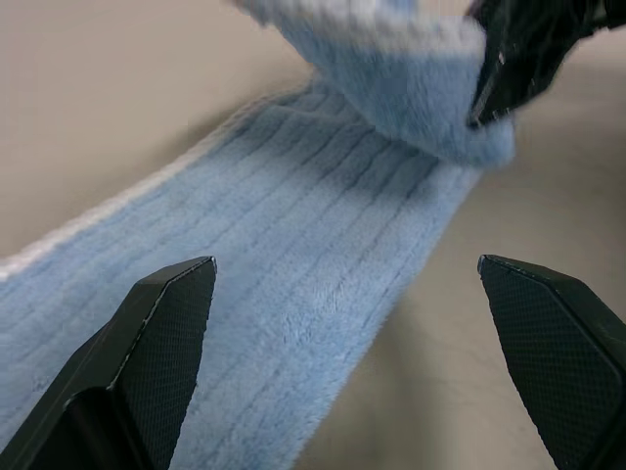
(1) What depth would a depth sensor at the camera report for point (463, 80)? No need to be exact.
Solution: 111 mm
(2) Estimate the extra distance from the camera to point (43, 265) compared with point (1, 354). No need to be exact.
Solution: 23 mm
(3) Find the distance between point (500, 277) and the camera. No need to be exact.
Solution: 92 mm
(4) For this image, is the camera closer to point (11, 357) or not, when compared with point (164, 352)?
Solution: nope
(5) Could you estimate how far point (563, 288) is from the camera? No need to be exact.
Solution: 73 mm
